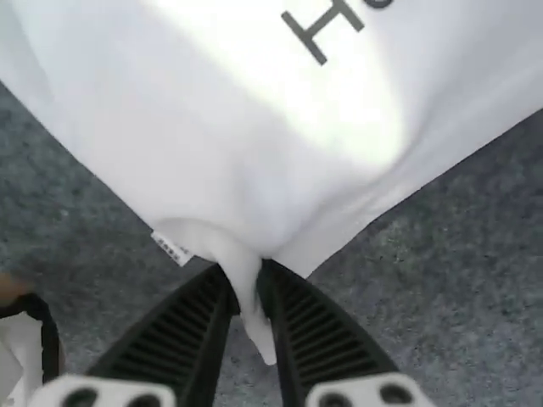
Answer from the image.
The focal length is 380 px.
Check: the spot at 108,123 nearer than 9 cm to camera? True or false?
false
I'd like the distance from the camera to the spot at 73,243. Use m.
0.156 m
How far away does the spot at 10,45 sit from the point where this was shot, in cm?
11.8 cm
